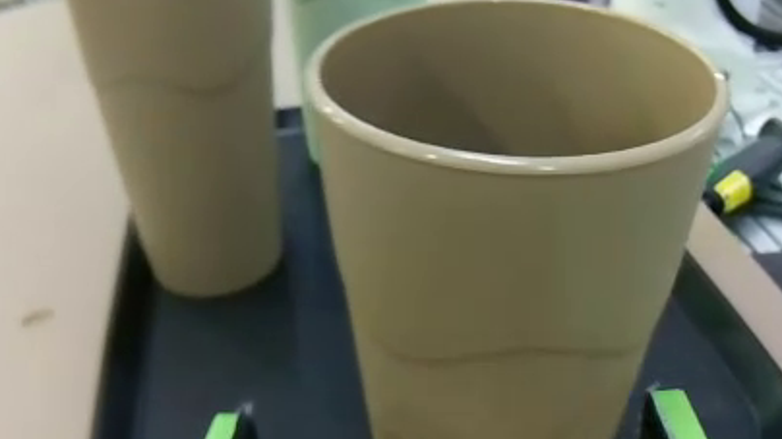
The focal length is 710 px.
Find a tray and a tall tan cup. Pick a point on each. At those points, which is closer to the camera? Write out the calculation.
Tray: pixel (270, 347), depth ≈ 29.1 cm
Tall tan cup: pixel (579, 178), depth ≈ 10.8 cm
Comparison: 10.8 < 29.1
Closer to the camera: tall tan cup
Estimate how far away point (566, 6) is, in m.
0.17
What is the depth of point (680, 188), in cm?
12.0
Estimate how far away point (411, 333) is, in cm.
13.7
